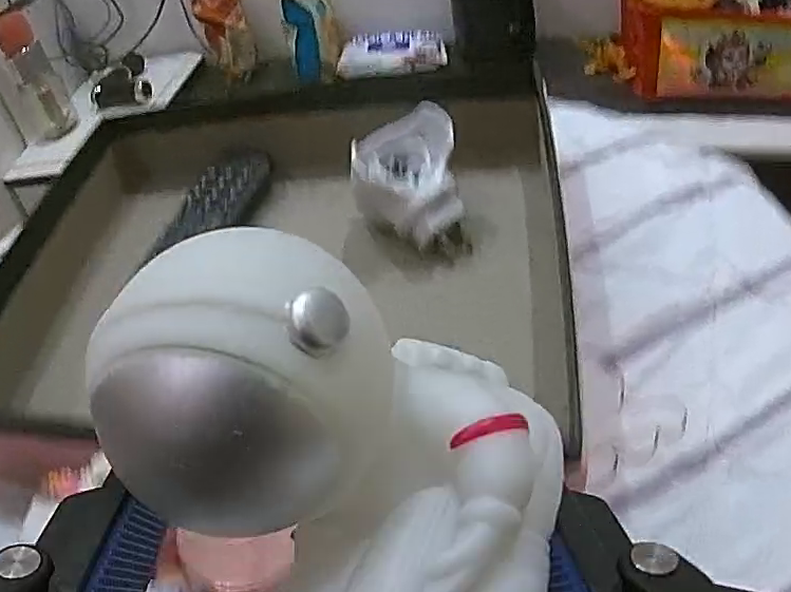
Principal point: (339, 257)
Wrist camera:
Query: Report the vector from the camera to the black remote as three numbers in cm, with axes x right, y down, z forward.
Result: (-6.7, -5.0, 37.7)
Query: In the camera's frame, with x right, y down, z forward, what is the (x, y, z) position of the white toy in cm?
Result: (4.0, -4.9, 31.2)
